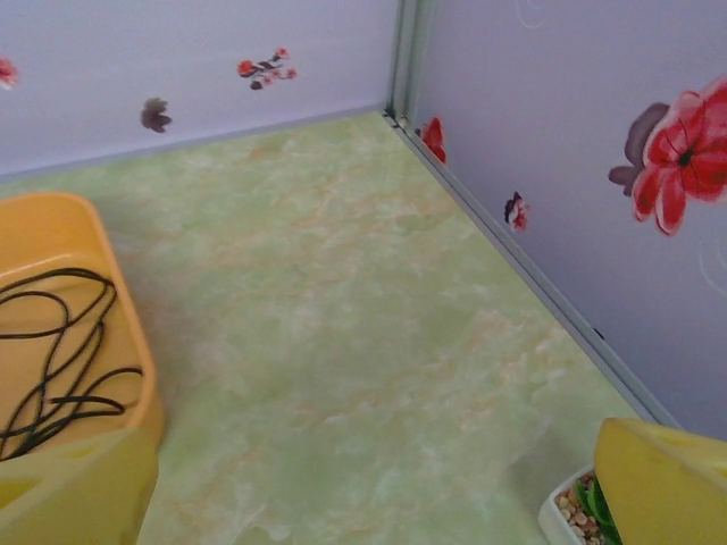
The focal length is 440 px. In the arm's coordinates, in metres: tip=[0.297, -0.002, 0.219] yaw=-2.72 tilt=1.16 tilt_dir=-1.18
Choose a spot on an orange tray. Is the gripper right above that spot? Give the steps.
Orange tray: at (51, 232)
Going straight down, the gripper lands: below the picture
Error right in the picture ≈ -0.256 m
Error up in the picture ≈ 0.236 m
Picture right, in the arm's axes = (cos(yaw), sin(yaw)) = (cos(-2.72), sin(-2.72)) = (-0.912, -0.409)
Picture up, in the arm's axes = (-sin(yaw), cos(yaw)) = (0.409, -0.912)
Move = error right × picture right + error up × picture up = -0.256 × (-0.912, -0.409) + 0.236 × (0.409, -0.912) = (0.330, -0.111) m
Goal = tip + move = (0.297, -0.002) + (0.330, -0.111) = (0.627, -0.113) m
Length of the move = √(0.330² + (-0.111)²) = 0.348 m
Lined up (within 0.02 m)? 0.348 ≥ 0.02, so no
